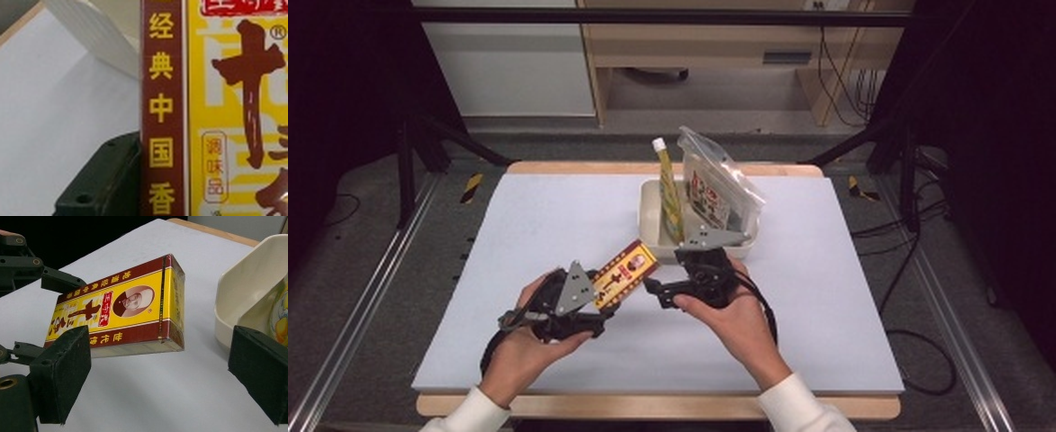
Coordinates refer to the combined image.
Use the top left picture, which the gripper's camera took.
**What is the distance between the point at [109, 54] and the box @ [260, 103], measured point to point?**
9.1 inches

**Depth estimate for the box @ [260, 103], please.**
3.2 inches

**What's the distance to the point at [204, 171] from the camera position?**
3.2 inches

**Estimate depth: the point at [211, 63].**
3.4 inches

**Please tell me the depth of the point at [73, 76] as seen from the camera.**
13.9 inches

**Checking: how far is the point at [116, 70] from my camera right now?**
13.1 inches

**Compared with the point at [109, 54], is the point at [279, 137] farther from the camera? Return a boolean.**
False

